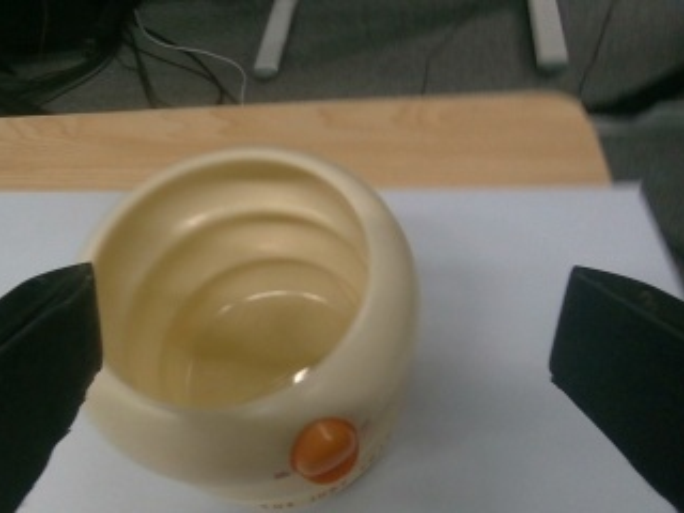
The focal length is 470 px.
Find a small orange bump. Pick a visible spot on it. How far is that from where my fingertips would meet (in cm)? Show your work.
Where the fingertips would meet: pixel (314, 283), depth ≈ 11.2 cm
Small orange bump: pixel (325, 445), depth ≈ 10.4 cm
Ahead = object depth - fingertip depth = 10.4 - 11.2 = -0.8 cm
Right of the fingertips ≈ 0.2 cm
Down from the fingertips ≈ 3.6 cm
Total distance = √(ahead² + right² + down²) = √((-0.8)² + 0.2² + 3.6²) = 3.7 cm
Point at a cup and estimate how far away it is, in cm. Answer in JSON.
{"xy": [251, 257], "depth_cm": 18.7}
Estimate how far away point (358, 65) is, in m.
1.32
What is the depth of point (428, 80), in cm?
124.5
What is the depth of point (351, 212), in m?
0.14
